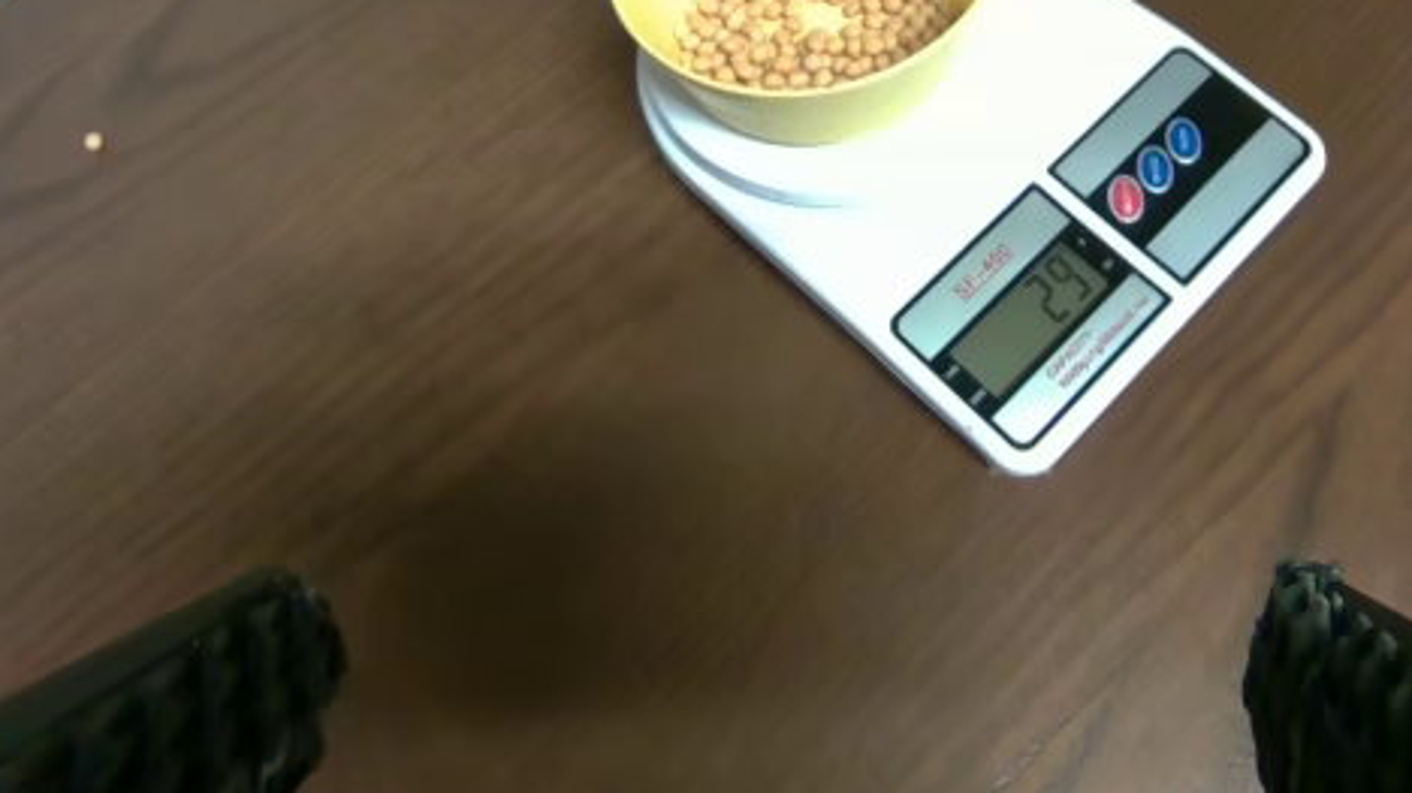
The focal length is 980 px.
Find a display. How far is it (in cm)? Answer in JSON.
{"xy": [1057, 290], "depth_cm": 29.7}
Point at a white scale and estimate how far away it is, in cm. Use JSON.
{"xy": [1012, 236], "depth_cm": 30.3}
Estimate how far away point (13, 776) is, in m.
0.060
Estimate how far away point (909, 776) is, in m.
0.259
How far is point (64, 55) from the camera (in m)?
0.415
